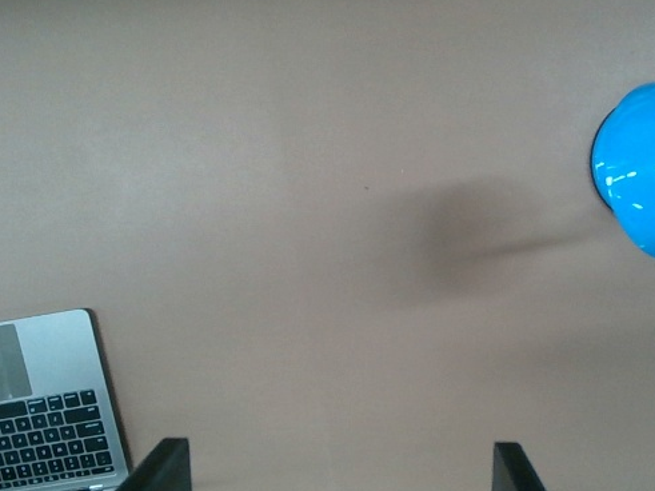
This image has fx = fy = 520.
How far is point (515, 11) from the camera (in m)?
0.533
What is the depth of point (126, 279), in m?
0.571
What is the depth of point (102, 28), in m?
0.540
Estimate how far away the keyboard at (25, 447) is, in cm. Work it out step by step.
True size ≈ 10.2 cm
Opposite edges: (18, 400), (32, 484)
Size in pixels = √((32 − 18)² + (484 − 400)²) = 85 px
Depth = focal length × true size / size in pixels = 520 × 10.2 / 85 = 62.4 cm
